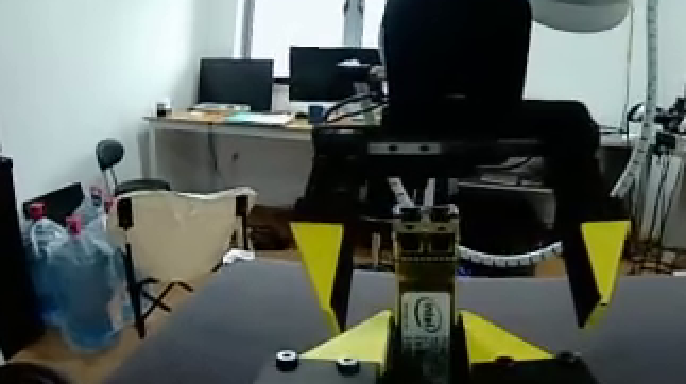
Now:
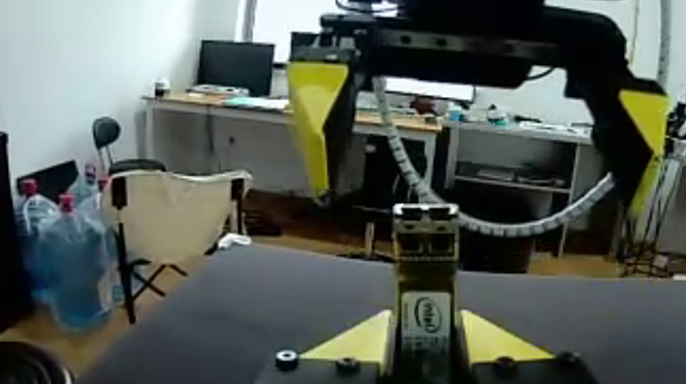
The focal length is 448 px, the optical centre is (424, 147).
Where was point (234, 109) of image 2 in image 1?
[236, 126]
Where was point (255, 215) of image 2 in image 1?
[262, 230]
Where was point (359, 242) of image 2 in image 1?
[367, 253]
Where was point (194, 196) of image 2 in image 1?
[199, 214]
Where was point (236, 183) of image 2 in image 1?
[240, 200]
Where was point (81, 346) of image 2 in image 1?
[93, 365]
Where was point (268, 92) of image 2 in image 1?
[269, 107]
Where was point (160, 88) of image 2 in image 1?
[161, 108]
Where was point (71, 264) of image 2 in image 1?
[80, 285]
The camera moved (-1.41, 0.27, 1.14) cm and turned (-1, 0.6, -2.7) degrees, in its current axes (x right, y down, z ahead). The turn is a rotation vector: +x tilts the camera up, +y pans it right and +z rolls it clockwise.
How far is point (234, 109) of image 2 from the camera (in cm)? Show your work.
Same point in image 1: (236, 126)
Lens distortion: too large to triangulate
Estimated depth ~ 230.0 cm
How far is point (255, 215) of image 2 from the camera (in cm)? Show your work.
Same point in image 1: (262, 230)
Lens distortion: too large to triangulate
Estimated depth ~ 281.7 cm
